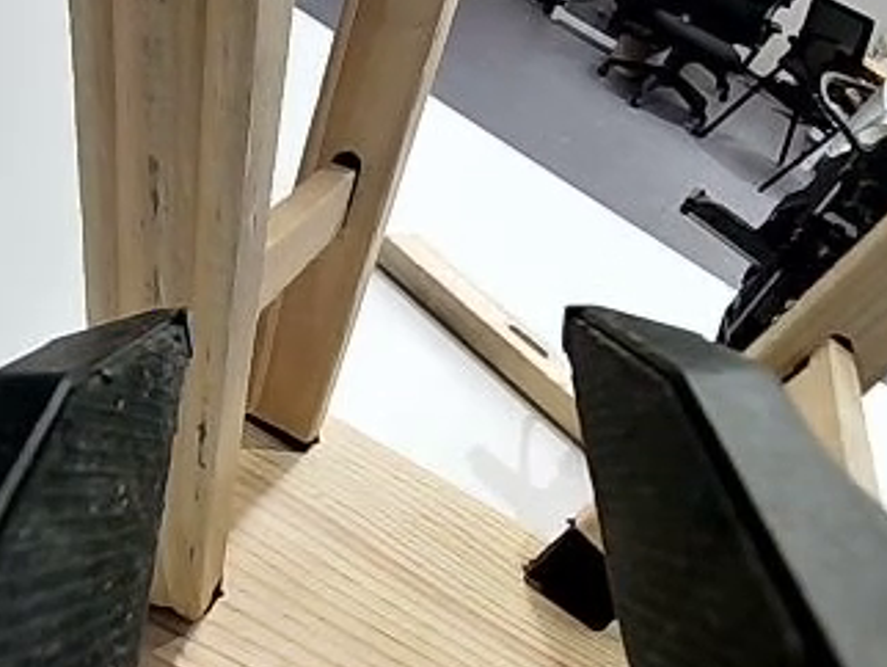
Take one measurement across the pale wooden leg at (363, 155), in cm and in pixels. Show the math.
Physical size ≈ 3.3 cm
Endpoints: (310, 141), (400, 165)
Apparent size = √((400 - 310)² + (165 - 141)²) = 93 px
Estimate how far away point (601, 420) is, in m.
0.09
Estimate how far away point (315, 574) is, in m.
0.30
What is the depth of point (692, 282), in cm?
68.2
